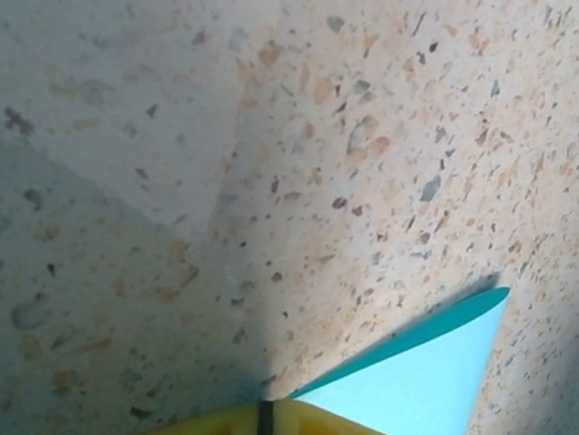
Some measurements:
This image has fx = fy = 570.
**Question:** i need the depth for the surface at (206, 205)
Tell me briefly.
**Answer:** Somewhere near 69 millimeters.

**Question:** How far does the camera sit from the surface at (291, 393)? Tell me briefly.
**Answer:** Looks like 98 millimeters.

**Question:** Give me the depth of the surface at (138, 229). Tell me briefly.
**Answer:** Roughly 63 millimeters from the viewpoint.

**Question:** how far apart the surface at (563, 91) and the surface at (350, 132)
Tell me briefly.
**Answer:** Around 60 millimeters.

